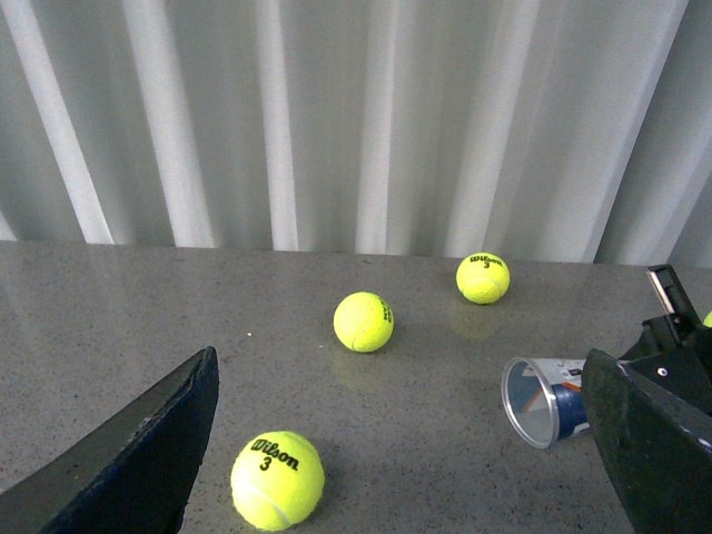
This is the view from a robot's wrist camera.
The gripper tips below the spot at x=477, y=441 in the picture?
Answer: No.
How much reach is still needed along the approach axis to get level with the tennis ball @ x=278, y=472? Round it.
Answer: Estimated 5 inches.
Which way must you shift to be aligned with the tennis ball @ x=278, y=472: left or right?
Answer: Going by the photo, left.
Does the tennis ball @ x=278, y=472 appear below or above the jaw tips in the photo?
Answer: The tennis ball @ x=278, y=472 appears below the jaw tips in the photo.
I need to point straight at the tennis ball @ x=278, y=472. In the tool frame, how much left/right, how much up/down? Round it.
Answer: You'd move 2 inches to the left and 8 inches down.
